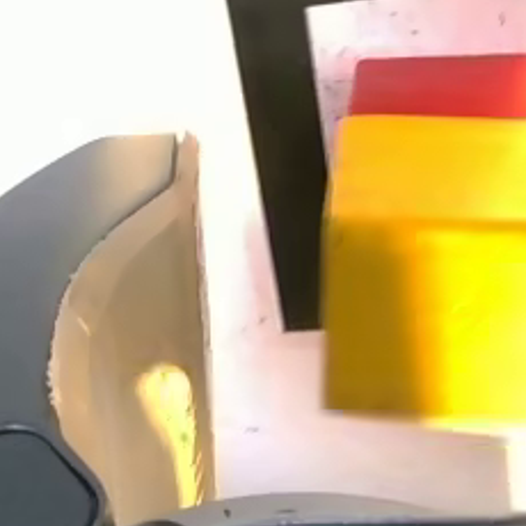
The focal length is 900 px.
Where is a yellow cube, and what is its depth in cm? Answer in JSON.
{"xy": [463, 225], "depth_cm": 13.2}
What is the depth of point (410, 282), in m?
0.136
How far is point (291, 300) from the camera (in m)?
0.241
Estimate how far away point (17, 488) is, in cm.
7.0
